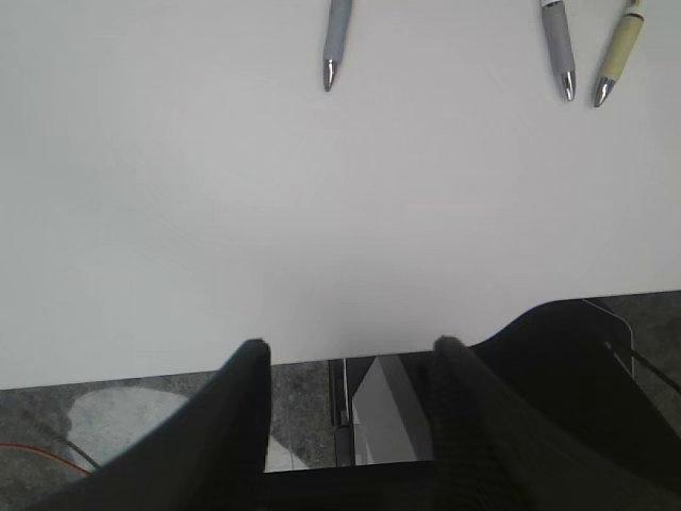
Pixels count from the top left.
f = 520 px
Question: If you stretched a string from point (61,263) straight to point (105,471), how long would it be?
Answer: 26.9 cm

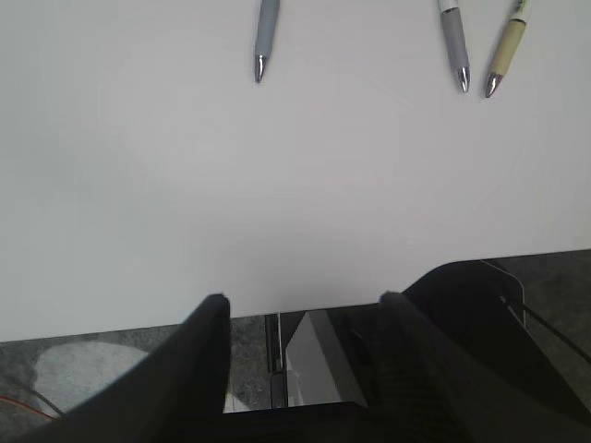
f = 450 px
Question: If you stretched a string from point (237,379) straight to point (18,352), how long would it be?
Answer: 52.3 cm

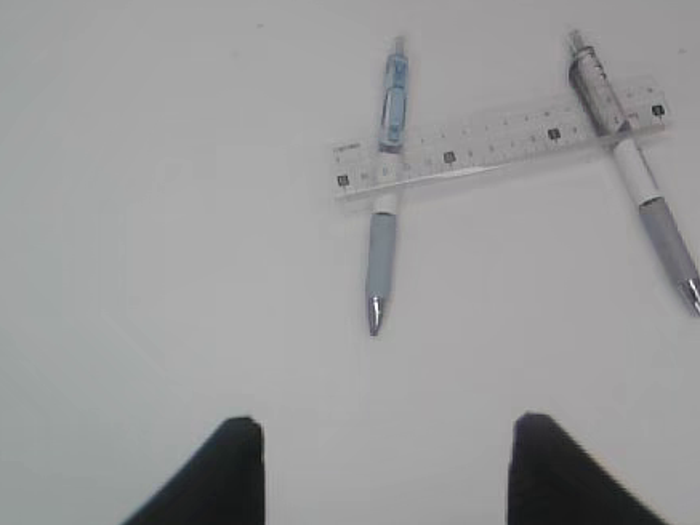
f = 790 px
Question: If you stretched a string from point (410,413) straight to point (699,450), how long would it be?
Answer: 12.0 cm

